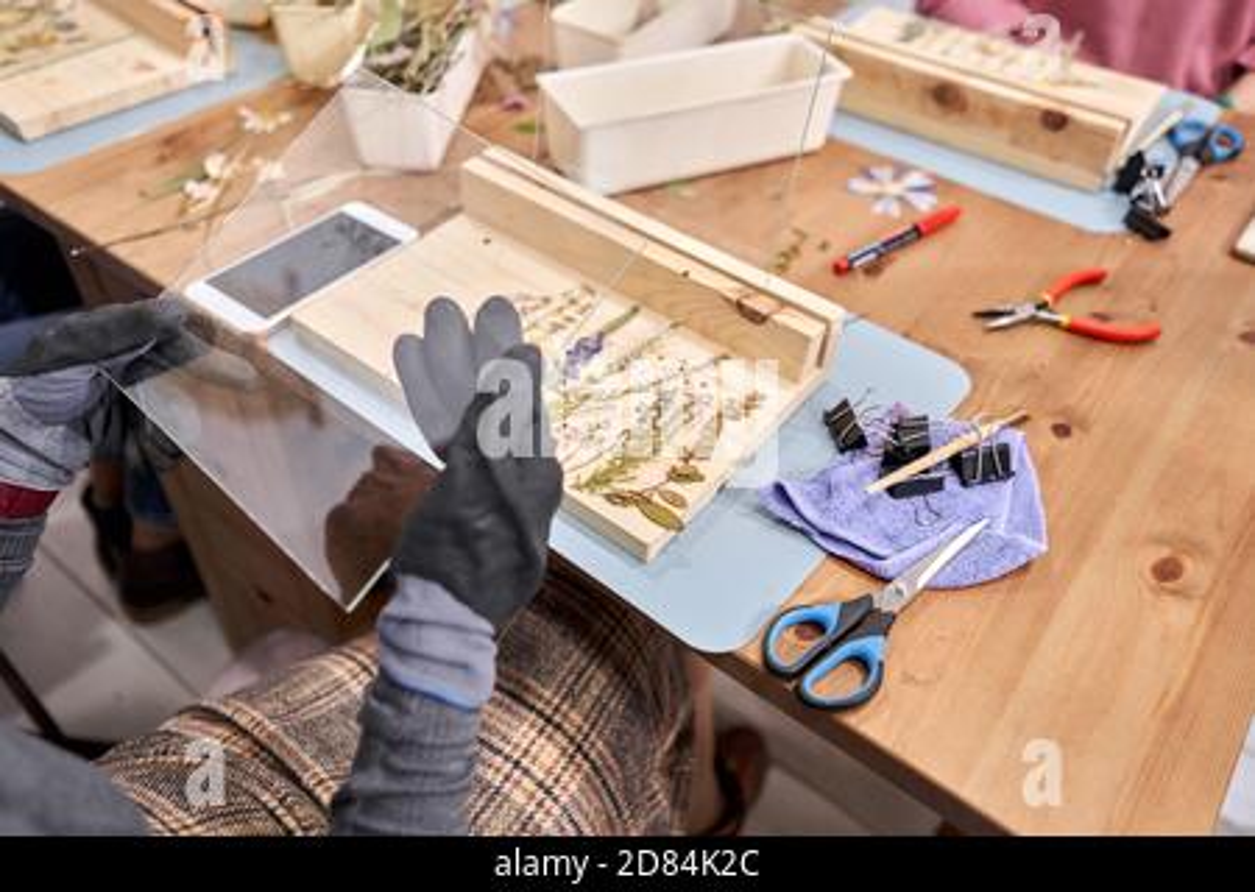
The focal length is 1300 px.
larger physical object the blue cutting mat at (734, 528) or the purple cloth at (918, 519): the blue cutting mat
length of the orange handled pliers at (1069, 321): 0.14m
